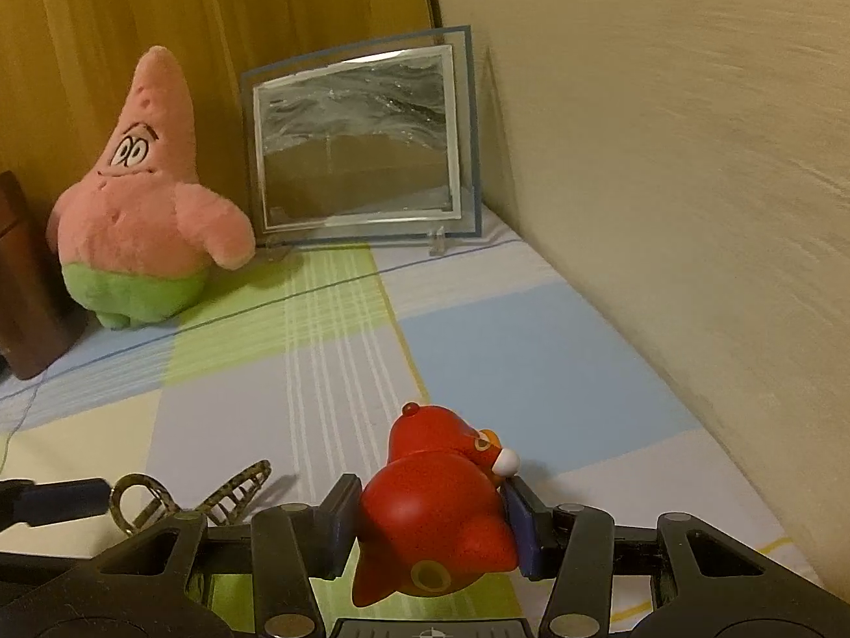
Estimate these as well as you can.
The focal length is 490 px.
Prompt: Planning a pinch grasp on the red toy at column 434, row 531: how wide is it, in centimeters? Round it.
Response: 4 centimeters

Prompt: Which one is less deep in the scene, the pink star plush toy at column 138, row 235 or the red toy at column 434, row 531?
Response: the red toy

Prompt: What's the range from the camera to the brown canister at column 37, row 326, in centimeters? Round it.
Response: 36 centimeters

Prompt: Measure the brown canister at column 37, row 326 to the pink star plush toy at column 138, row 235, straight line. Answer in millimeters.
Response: 174 millimeters

